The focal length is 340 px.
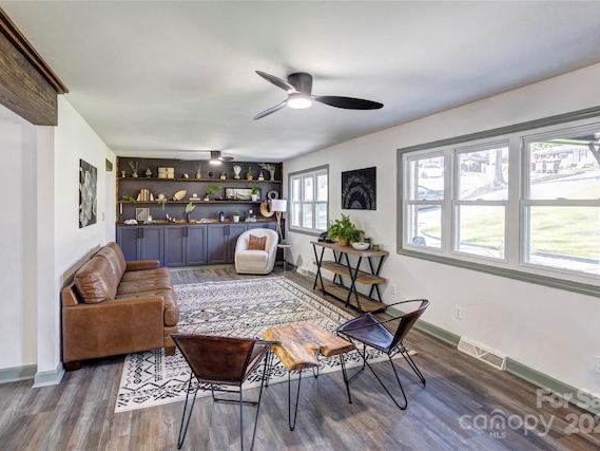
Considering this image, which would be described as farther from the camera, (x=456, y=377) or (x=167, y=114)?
(x=167, y=114)

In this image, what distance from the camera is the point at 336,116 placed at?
3.82 metres

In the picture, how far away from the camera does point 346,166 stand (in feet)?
17.9

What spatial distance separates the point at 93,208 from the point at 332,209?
352 cm

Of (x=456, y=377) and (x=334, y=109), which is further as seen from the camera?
(x=334, y=109)

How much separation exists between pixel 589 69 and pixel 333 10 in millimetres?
1971

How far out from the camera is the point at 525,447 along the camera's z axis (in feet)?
6.59

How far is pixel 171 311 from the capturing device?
10.5ft

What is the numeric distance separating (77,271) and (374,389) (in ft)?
9.62

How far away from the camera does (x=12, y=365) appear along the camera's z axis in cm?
284

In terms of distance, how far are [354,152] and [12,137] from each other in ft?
13.1

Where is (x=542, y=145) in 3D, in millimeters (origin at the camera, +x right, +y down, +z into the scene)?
(1982, -655, 2746)

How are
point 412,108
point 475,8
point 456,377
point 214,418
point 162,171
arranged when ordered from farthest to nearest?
1. point 162,171
2. point 412,108
3. point 456,377
4. point 214,418
5. point 475,8

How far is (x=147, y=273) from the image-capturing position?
498 cm

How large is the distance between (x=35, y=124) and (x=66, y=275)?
1343 millimetres

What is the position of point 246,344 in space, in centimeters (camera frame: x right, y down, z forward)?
(-29, 65, 188)

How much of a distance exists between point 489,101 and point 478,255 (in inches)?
56.4

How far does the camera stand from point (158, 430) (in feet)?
7.24

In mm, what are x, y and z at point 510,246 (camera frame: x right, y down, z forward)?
(1847, 184, 2949)

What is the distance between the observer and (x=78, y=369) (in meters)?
3.05

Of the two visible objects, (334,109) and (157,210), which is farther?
(157,210)

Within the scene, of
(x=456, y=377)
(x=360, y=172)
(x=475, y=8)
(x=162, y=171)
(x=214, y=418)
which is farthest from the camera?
(x=162, y=171)

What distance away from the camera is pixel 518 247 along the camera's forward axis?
289cm
